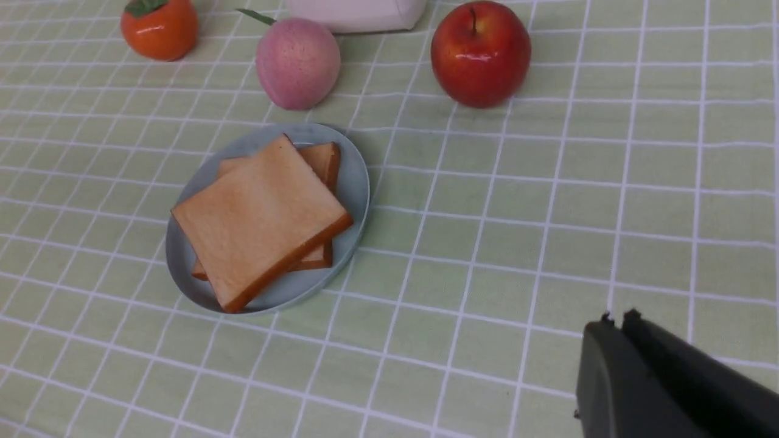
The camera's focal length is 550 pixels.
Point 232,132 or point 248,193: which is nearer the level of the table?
point 232,132
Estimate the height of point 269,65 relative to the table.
0.064 m
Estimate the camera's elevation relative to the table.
0.370 m
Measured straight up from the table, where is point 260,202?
0.036 m
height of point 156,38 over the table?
0.049 m
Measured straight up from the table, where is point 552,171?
0.000 m
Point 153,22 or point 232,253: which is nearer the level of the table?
point 232,253
